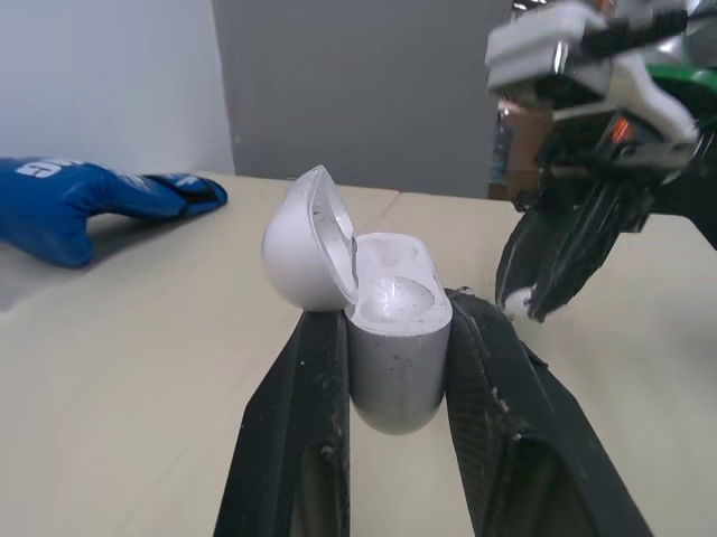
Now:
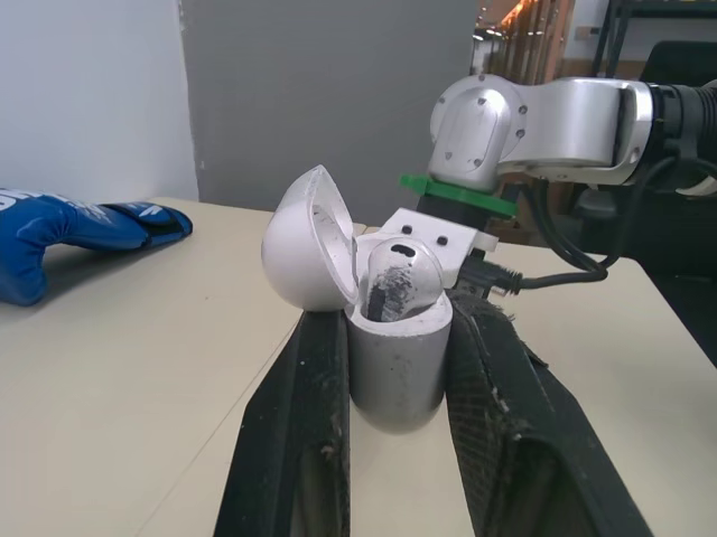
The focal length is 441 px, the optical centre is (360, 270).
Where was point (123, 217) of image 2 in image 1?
[161, 186]
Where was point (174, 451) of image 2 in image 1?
[207, 396]
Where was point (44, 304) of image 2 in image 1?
[90, 268]
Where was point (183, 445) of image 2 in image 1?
[215, 391]
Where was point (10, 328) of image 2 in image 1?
[60, 288]
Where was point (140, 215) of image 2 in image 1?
[177, 184]
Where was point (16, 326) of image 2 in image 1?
[65, 286]
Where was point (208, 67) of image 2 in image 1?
[241, 41]
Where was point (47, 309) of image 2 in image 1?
[93, 272]
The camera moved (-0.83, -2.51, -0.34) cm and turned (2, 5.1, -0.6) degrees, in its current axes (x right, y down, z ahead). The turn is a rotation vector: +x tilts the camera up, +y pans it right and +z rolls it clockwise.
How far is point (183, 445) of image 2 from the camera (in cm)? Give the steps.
Match in image 1: (215, 391)
Lens distortion: small
Without the rotation = (215, 391) rotated by (-2, -5.1, 0.6) degrees = (167, 410)
Shift in y = 410 − 445 = -35 px
Pixels from centre = 410 − 270 = 140 px
Depth = (focal length × move down − pixels from centre × move ahead) ÷ shift = (441 × (-2.51) − 140 × (-0.34)) ÷ (-35) = (-1106.91 − (-47.6)) ÷ (-35) = -1059.31 ÷ (-35) = 30.3 cm
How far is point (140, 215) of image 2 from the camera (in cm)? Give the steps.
Match in image 1: (177, 184)
Lens distortion: small
Without the rotation = (177, 184) rotated by (-2, -5.1, 0.6) degrees = (131, 194)
Shift in y = 194 − 215 = -21 px
Pixels from centre = 194 − 270 = -76 px
Depth = (focal length × move down − pixels from centre × move ahead) ÷ shift = (441 × (-2.51) − (-76) × (-0.34)) ÷ (-21) = (-1106.91 − 25.84) ÷ (-21) = -1132.75 ÷ (-21) = 53.9 cm
